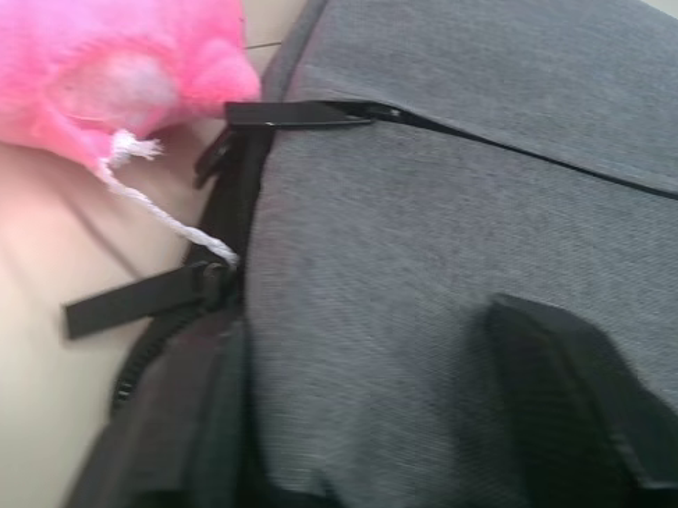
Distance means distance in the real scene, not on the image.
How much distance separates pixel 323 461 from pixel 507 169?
0.255 feet

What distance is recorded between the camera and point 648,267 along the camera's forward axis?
119 millimetres

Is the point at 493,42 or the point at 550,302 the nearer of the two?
the point at 550,302

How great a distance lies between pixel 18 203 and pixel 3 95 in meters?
0.03

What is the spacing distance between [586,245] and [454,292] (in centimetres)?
3.6

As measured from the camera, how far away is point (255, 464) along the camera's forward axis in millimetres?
80

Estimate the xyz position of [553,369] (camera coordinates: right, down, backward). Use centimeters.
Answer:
(2.9, 1.6, -7.4)

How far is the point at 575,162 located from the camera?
0.434 feet

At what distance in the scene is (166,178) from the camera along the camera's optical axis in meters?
0.14

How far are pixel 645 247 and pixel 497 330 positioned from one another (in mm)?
52

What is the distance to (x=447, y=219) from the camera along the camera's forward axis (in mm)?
112

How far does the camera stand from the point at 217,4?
13.1cm

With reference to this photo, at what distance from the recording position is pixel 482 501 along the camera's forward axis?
3.36 inches

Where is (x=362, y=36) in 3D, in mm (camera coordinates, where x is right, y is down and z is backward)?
(6, -57, -146)

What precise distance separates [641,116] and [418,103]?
0.07m

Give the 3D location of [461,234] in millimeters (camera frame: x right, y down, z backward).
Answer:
(25, -4, -111)

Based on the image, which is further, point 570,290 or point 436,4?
point 436,4

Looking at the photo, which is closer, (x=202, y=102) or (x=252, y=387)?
(x=252, y=387)

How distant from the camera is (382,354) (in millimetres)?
93

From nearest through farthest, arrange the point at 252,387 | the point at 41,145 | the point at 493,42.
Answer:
the point at 252,387, the point at 41,145, the point at 493,42

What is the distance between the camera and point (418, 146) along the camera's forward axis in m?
0.12

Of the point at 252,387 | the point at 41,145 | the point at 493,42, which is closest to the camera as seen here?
the point at 252,387

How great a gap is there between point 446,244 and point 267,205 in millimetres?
36
